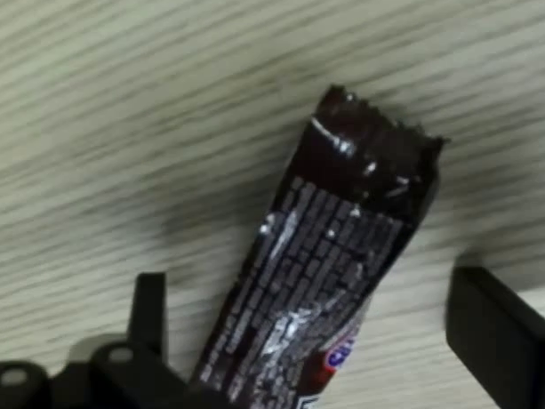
distance between the brown-wrapped candy bar at (313,274) and the worktop at (14,141)	8.3cm
the brown-wrapped candy bar at (313,274) or the spot at (362,348) farther away	the spot at (362,348)
lens-to-worktop at (14,141) distance	16.1cm
camera distance difference the spot at (368,401) vs the spot at (331,284)	4.1cm
